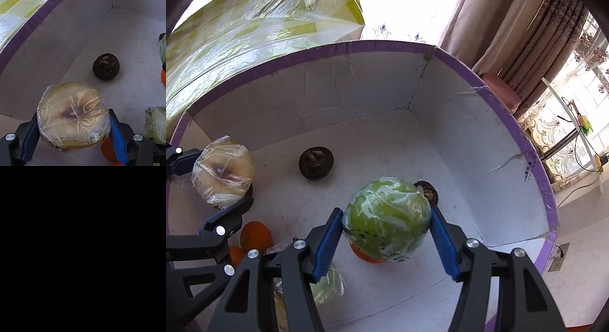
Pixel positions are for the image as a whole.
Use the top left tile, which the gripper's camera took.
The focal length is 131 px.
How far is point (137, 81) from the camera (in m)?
0.178
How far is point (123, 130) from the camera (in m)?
0.083
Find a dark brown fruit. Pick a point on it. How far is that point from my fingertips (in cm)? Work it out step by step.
Where the fingertips would meet: at (75, 113), depth: about 13.1 cm
Dark brown fruit: at (106, 66), depth: about 17.7 cm
Forward = object depth - fingertip depth = 17.7 - 13.1 = 4.6 cm
Right of the fingertips: about 4.2 cm
Down from the fingertips: about -5.3 cm
Total distance = sqrt(forward^2 + right^2 + down^2) = sqrt(4.6^2 + 4.2^2 + (-5.3)^2) = 8.2 cm
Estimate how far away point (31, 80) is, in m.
0.153
